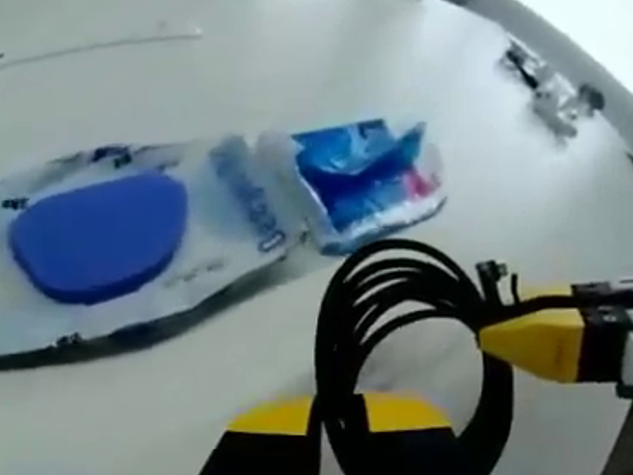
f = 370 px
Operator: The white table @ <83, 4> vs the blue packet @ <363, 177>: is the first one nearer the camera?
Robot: no
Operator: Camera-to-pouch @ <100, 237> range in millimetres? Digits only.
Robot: 171
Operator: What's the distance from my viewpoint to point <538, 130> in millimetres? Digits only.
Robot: 543
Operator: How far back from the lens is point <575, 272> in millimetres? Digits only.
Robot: 319
